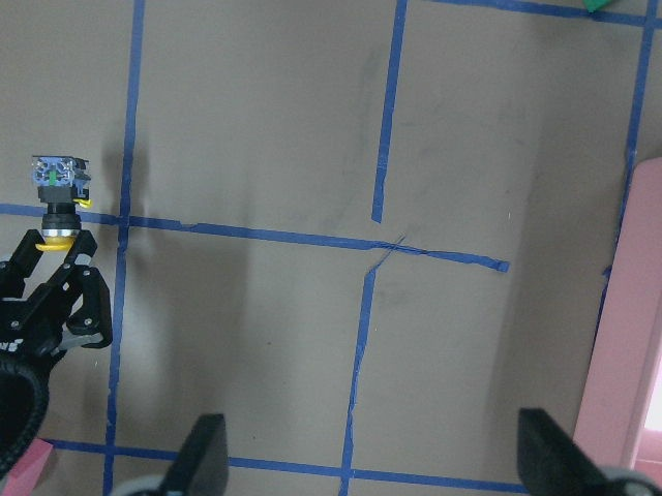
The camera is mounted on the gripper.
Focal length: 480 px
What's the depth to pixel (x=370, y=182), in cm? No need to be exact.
About 46 centimeters from the camera.
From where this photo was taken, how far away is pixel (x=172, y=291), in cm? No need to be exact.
I'd say 47 centimeters.
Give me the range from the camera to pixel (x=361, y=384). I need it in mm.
Looks like 483 millimeters.
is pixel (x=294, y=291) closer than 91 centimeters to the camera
yes
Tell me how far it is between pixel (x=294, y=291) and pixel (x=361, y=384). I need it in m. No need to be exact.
I get 0.12 meters.
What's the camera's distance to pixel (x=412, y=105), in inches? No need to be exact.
I'd say 18 inches.
